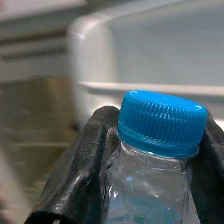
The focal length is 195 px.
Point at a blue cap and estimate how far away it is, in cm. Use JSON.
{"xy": [161, 121], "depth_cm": 6.2}
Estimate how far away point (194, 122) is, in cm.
6.3
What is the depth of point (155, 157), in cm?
6.6
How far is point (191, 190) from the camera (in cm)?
7.8
